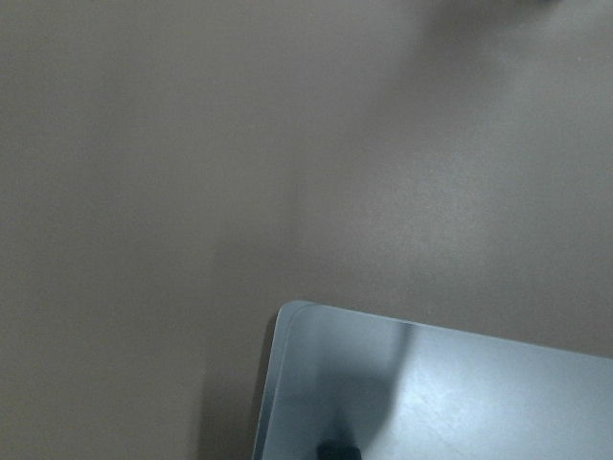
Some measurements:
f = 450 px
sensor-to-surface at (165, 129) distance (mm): 249
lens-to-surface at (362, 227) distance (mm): 249
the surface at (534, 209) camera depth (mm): 270
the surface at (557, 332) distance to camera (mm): 248
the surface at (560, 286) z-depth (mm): 257
